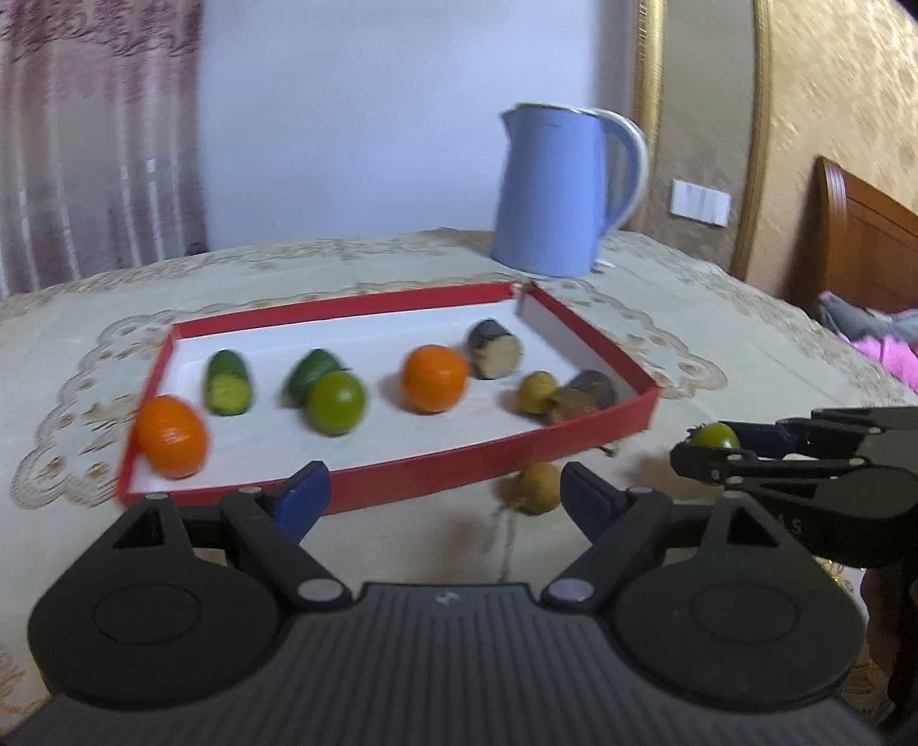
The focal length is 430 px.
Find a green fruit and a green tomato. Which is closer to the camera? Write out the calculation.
Green fruit: pixel (336, 397), depth ≈ 23.4 cm
Green tomato: pixel (712, 436), depth ≈ 19.7 cm
Comparison: 19.7 < 23.4
Answer: green tomato
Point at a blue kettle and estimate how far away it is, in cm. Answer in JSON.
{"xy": [552, 210], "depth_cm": 51.1}
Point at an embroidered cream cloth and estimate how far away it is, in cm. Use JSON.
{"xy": [724, 350], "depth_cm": 38.5}
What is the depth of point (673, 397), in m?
0.30
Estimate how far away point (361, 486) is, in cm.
18.7
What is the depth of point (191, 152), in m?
1.02
